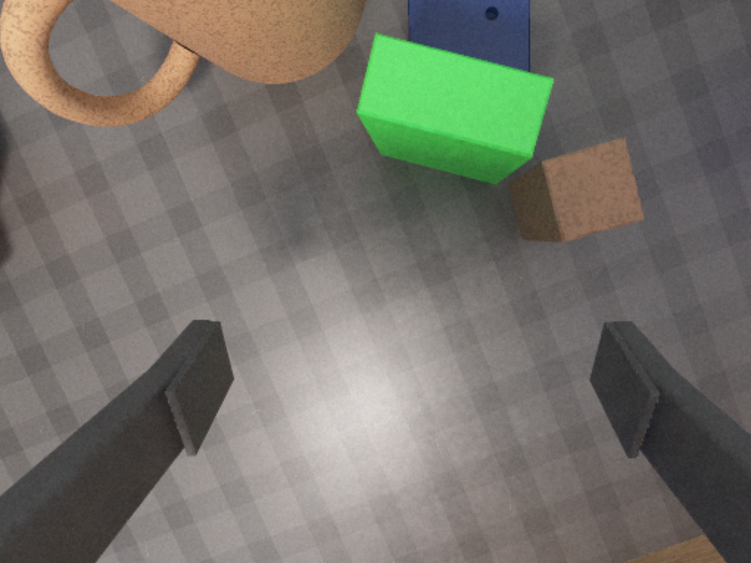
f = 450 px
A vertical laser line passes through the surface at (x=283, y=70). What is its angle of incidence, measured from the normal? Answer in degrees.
85
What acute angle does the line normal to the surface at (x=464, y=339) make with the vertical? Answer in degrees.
0
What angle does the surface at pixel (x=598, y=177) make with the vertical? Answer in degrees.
90
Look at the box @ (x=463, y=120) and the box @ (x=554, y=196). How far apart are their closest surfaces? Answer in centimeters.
0.5
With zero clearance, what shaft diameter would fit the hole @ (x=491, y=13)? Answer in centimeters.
0.5
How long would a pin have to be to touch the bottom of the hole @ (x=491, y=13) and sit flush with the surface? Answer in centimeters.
0.5
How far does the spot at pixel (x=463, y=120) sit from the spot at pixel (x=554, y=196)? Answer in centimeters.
3.6
